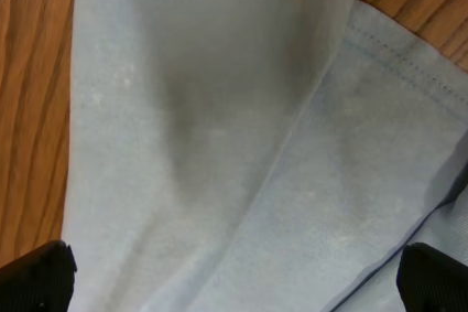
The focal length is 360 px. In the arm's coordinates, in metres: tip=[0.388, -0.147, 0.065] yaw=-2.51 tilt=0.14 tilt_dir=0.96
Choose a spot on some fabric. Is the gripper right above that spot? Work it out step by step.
Fabric: at (281, 129)
Where the gripper would land: (257, 137)
Gap right in the image ≈ 0.009 m
Gap up in the image ≈ 0.004 m
Image right, in the arm's axes = (cos(yaw), sin(yaw)) = (cos(-2.51), sin(-2.51)) = (-0.807, -0.590)
Image up, in the arm's axes = (-sin(yaw), cos(yaw)) = (0.590, -0.807)
Move = gap right * image right + gap up * image up = 0.009 * (-0.807, -0.590) + 0.004 * (0.590, -0.807) = (-0.005, -0.009) m
Goal = tip + move = (0.388, -0.147) + (-0.005, -0.009) = (0.383, -0.156) m
Distance to move = sqrt((-0.005)^2 + (-0.009)^2) = 0.010 m
Lined up (within 0.02 m)? 0.010 < 0.02, so yes
